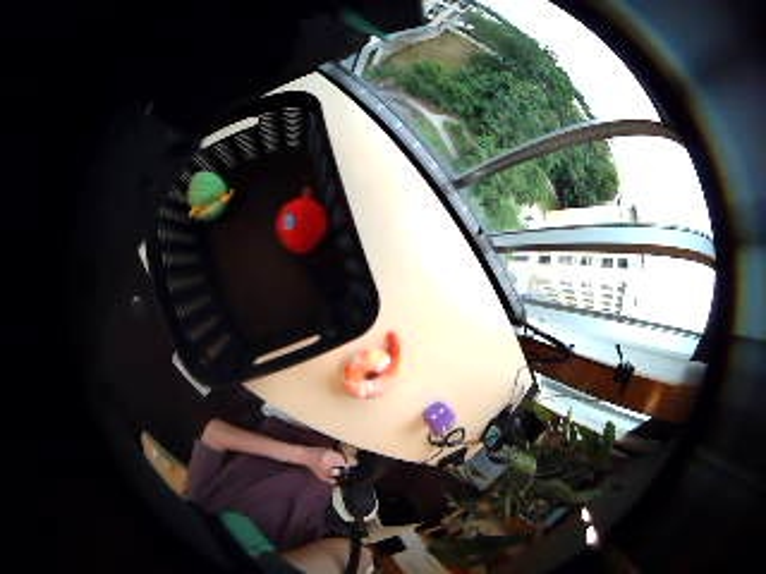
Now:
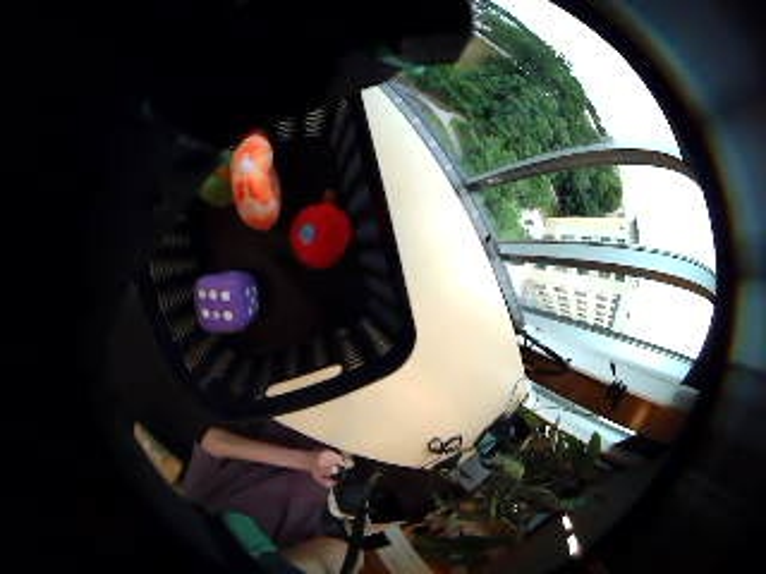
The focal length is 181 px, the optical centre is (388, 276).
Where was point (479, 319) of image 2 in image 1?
[467, 303]
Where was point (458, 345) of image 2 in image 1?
[447, 330]
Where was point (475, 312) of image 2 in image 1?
[461, 295]
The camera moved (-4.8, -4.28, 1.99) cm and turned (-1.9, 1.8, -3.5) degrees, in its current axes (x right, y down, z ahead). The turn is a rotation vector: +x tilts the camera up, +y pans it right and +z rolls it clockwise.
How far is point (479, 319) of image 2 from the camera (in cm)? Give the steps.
Match in image 1: (467, 303)
Lens distortion: too large to triangulate
Estimated depth ≈ 42.1 cm
